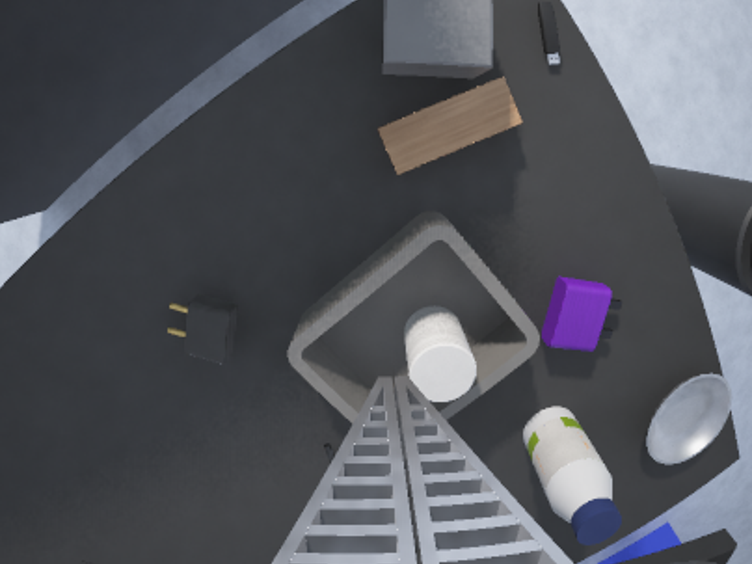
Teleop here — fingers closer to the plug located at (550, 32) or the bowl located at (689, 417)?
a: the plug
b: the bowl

a: the plug

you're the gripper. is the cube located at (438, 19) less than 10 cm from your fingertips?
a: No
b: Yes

a: No

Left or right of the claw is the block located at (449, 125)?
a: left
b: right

b: right

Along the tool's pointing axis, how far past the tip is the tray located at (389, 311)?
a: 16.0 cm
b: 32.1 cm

a: 16.0 cm

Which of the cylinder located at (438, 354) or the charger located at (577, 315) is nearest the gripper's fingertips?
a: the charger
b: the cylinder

b: the cylinder

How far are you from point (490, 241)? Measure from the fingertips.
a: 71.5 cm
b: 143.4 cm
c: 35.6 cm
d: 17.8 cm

d: 17.8 cm

